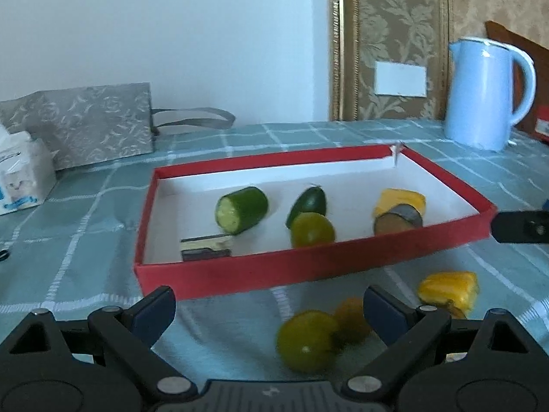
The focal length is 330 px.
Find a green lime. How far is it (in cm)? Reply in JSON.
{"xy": [310, 229], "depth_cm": 23.8}
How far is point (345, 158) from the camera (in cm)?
40.3
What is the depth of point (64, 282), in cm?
22.2
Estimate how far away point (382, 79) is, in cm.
77.1
